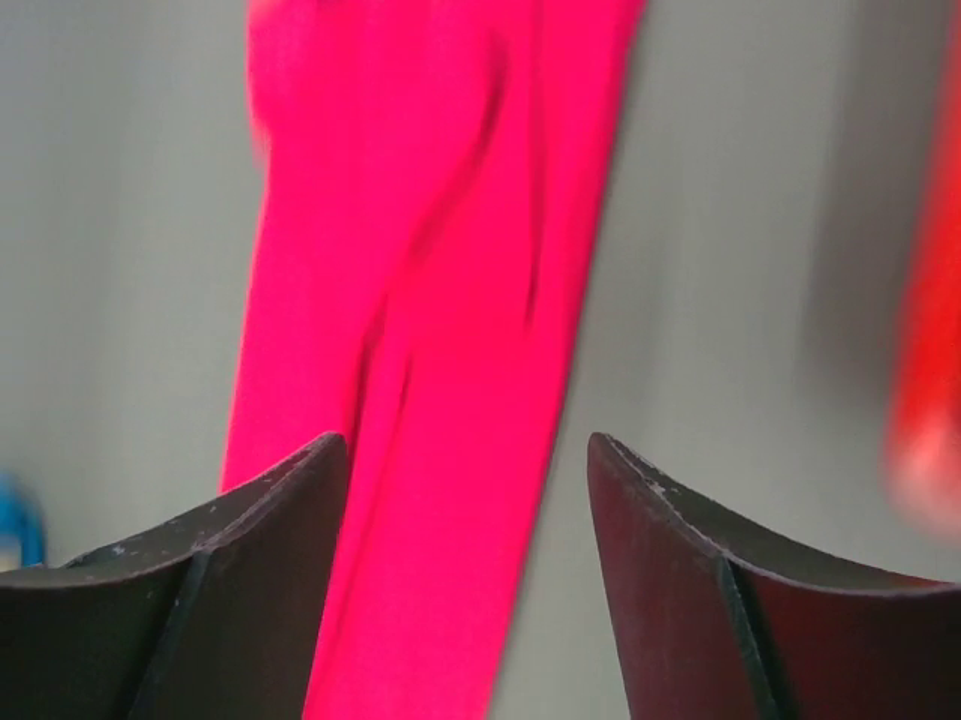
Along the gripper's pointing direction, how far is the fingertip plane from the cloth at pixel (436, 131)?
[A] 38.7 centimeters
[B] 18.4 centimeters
B
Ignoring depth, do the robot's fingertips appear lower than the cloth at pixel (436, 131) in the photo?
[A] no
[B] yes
B
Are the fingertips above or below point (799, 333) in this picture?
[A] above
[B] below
B
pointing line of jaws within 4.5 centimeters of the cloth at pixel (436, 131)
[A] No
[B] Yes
B
